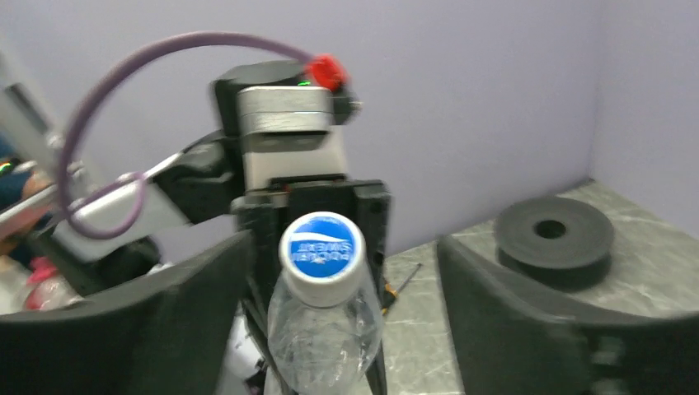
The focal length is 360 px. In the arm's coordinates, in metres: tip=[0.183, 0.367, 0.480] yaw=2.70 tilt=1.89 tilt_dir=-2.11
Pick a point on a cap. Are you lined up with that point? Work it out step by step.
Cap: pixel (321, 244)
Where the gripper would land if it went straight down: (342, 240)
Offset right in the image ≈ -0.004 m
Offset up in the image ≈ -0.015 m
Image right, in the arm's axes = (cos(yaw), sin(yaw)) = (cos(2.70), sin(2.70)) = (-0.904, 0.427)
Image up, in the arm's axes = (-sin(yaw), cos(yaw)) = (-0.427, -0.904)
Move = offset right × image right + offset up × image up = -0.004 × (-0.904, 0.427) + (-0.015) × (-0.427, -0.904) = (0.010, 0.012) m
Target = tip + move = (0.183, 0.367) + (0.010, 0.012) = (0.193, 0.379) m
Length of the move = √(0.010² + 0.012²) = 0.016 m
Lined up (within 0.02 m)? 0.016 < 0.02, so yes
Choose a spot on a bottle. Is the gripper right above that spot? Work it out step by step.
Bottle: pixel (324, 320)
Where the gripper would land if it went straight down: (342, 240)
Offset right in the image ≈ -0.015 m
Offset up in the image ≈ -0.018 m
Image right, in the arm's axes = (cos(yaw), sin(yaw)) = (cos(2.70), sin(2.70)) = (-0.904, 0.427)
Image up, in the arm's axes = (-sin(yaw), cos(yaw)) = (-0.427, -0.904)
Move = offset right × image right + offset up × image up = -0.015 × (-0.904, 0.427) + (-0.018) × (-0.427, -0.904) = (0.021, 0.010) m
Target = tip + move = (0.183, 0.367) + (0.021, 0.010) = (0.204, 0.377) m
Length of the move = √(0.021² + 0.010²) = 0.023 m
Lined up (within 0.02 m)? 0.023 ≥ 0.02, so no
